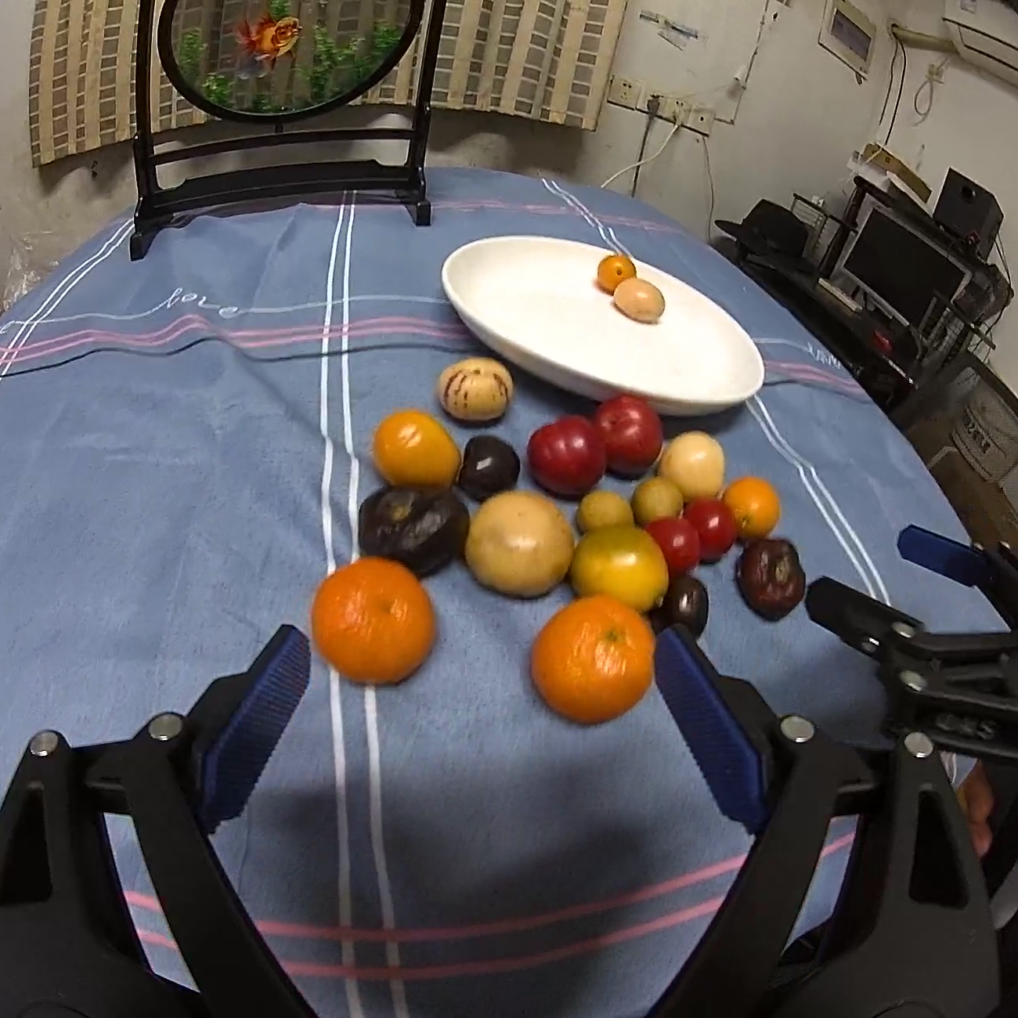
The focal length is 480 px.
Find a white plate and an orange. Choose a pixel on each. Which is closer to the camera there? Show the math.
White plate: at (525, 294), depth ≈ 37.1 cm
Orange: at (373, 627), depth ≈ 15.0 cm
Compare the depths: 15.0 < 37.1
Answer: orange
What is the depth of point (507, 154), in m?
1.00
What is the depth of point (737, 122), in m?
0.93
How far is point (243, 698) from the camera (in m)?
0.08
